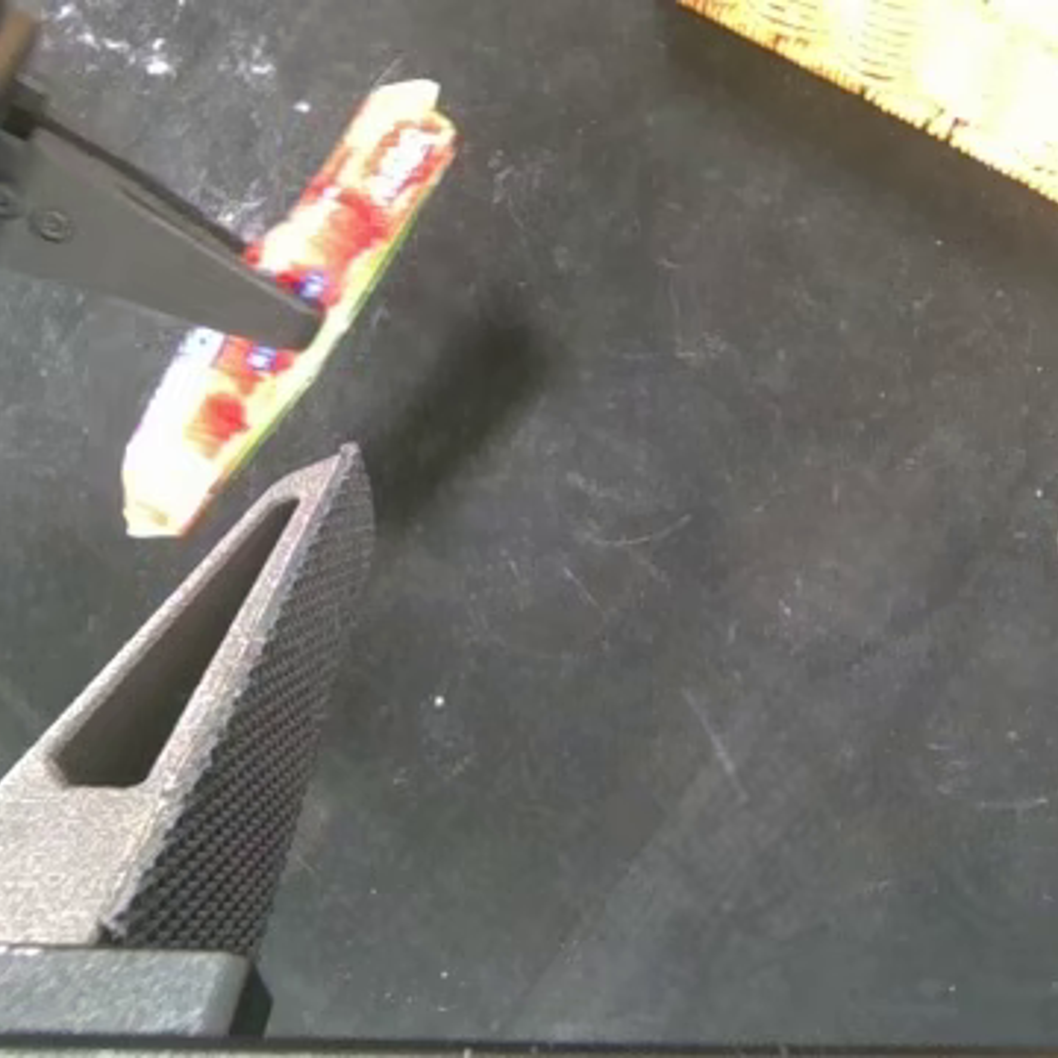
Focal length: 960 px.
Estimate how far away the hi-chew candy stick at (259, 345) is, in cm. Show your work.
Real size ≈ 13.8 cm
Edges: (128, 528), (437, 98)
Size in pixels = √((437 − 128)² + (528 − 98)²) = 530 px
Depth = focal length × real size / size in pixels = 960 × 13.8 / 530 = 25.0 cm
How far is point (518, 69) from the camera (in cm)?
31.8
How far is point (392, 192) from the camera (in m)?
0.241
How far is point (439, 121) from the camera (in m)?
0.243
